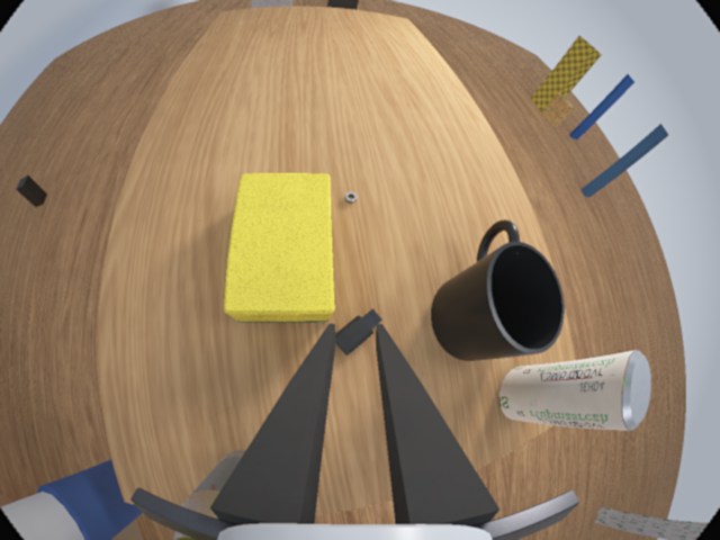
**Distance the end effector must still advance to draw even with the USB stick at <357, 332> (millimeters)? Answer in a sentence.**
Measured along the approach axis, the fingertips are short of the USB stick at <357, 332> by 32 millimeters.

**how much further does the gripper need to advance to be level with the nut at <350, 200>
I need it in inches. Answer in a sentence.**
Along where the gripper points, the separation between its tips and the nut at <350, 200> is 3.9 inches.

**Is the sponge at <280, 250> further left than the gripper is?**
Yes

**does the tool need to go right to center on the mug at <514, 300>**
Yes

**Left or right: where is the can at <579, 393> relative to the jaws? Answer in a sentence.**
To line up with the can at <579, 393>, the gripper must shift right.

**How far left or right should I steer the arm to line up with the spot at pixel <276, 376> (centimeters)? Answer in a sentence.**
To be in line with the spot at pixel <276, 376>, the fingertips should slide 5.9 centimeters left.

